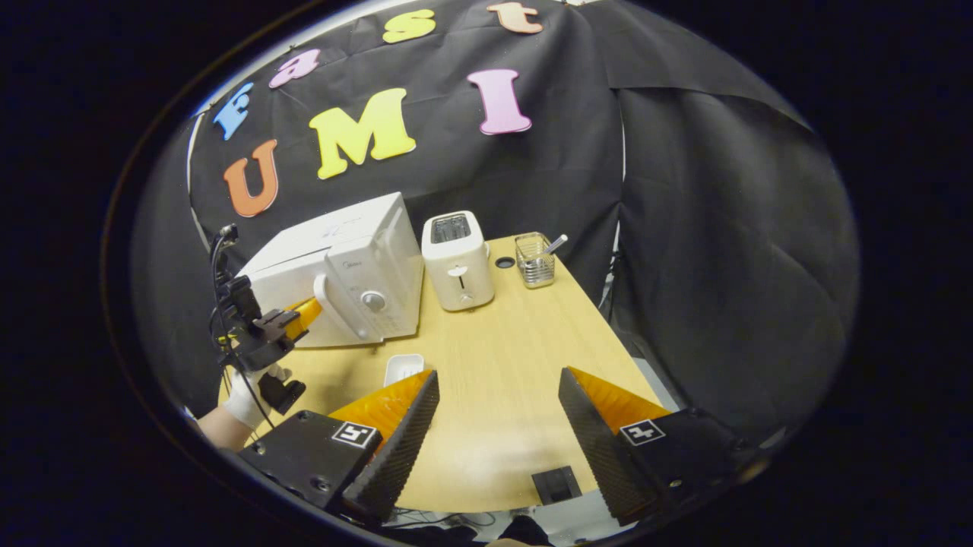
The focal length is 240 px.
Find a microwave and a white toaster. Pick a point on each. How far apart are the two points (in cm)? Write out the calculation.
Microwave: pixel (343, 259), depth ≈ 34.3 cm
White toaster: pixel (454, 245), depth ≈ 47.3 cm
Offset in the image plane ≈ 17.2 cm
Depth offset = 47.3 - 34.3 = 13.0 cm
Distance = sqrt(offset in the image plane^2 + depth offset^2) = sqrt(17.2^2 + 13.0^2) = 21.6 cm
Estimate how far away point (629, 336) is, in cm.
99.3
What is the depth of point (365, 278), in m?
0.373
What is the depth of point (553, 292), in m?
0.552
